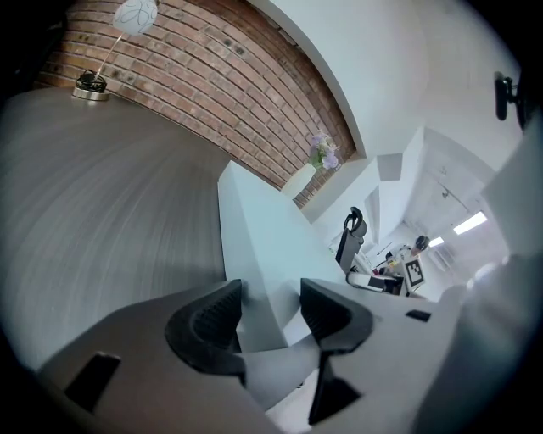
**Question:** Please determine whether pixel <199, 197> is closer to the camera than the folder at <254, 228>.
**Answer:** No

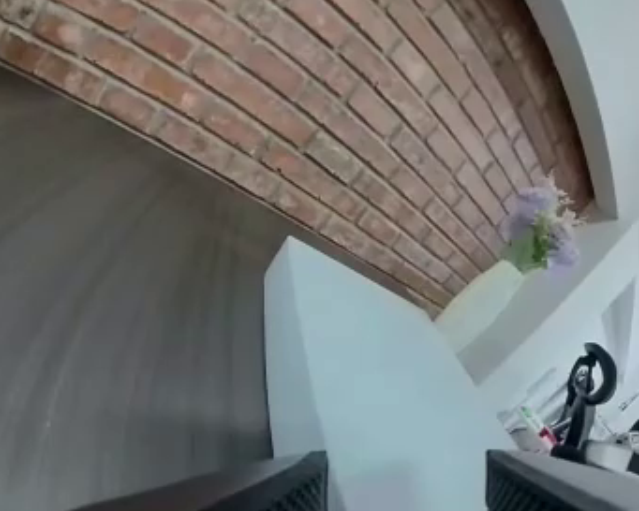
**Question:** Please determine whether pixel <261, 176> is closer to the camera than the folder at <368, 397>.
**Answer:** No

